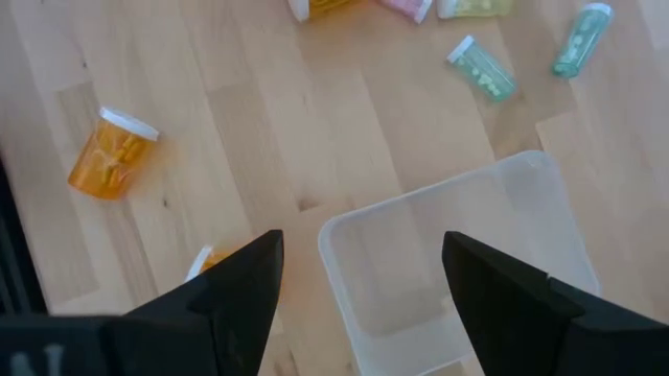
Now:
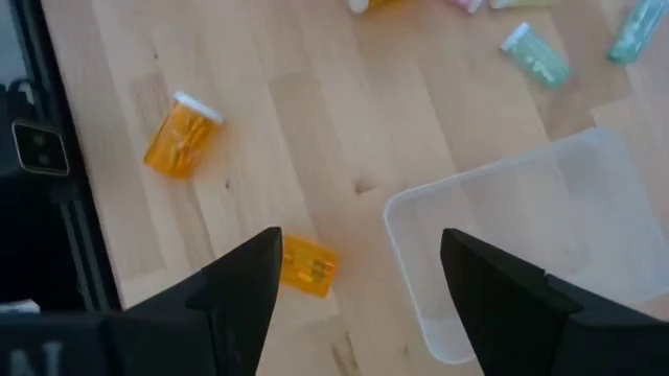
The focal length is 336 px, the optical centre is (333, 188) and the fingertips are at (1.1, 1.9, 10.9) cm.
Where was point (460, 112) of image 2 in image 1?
[406, 127]
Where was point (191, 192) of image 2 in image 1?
[126, 211]
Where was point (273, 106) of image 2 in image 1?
[212, 119]
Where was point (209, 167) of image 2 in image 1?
[145, 185]
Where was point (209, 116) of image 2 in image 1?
[141, 133]
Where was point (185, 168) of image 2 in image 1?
[117, 187]
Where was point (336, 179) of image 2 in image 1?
[278, 195]
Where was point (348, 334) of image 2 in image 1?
[292, 353]
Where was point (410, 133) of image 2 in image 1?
[355, 148]
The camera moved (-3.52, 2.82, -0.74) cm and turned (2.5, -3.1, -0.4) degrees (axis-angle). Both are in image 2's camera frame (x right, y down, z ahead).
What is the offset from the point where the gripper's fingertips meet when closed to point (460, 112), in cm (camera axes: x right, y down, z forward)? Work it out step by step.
Match in image 1: (406, 127)
Lens distortion: small
Without the rotation = (406, 127) rotated by (-2.5, 3.1, 0.4) degrees = (425, 142)
Shift in x = 425 - 460 = -35 px
Pixels from centre = 425 - 333 = 92 px
Depth = (focal length · move right - pixels from centre · move ahead) / shift = (336 · (-3.52) - 92 · (-0.74)) / (-35) = (-1182.72 - (-68.08)) / (-35) = -1114.64 / (-35) = 31.8 cm
Right of the camera = (x - centre x) · depth / focal length = (460 - 333) · 31.8 / 336 = 12.0 cm
Down from the camera = (y - centre y) · depth / focal length = (112 - 188) · 31.8 / 336 = -7.2 cm
Offset = (right, down, depth) - fingertips = (12.0, -7.2, 31.8) - (1.1, 1.9, 10.9) = (10.9, -9.1, 20.9) cm
Would the fingertips close on that exact spot? no
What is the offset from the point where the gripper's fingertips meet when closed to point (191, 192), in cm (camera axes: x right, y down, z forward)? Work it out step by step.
Match in image 1: (126, 211)
Lens distortion: small
Without the rotation = (126, 211) rotated by (-2.5, 3.1, 0.4) degrees = (149, 223)
Shift in x = 149 - 191 = -42 px
Pixels from centre = 149 - 333 = -184 px
Depth = (focal length · move right - pixels from centre · move ahead) / shift = (336 · (-3.52) - (-184) · (-0.74)) / (-42) = (-1182.72 - 136.16) / (-42) = -1318.88 / (-42) = 31.4 cm
Right of the camera = (x - centre x) · depth / focal length = (191 - 333) · 31.4 / 336 = -13.3 cm
Down from the camera = (y - centre y) · depth / focal length = (192 - 188) · 31.4 / 336 = 0.4 cm
Offset = (right, down, depth) - fingertips = (-13.3, 0.4, 31.4) - (1.1, 1.9, 10.9) = (-14.4, -1.5, 20.5) cm
Would the fingertips close on that exact spot? no
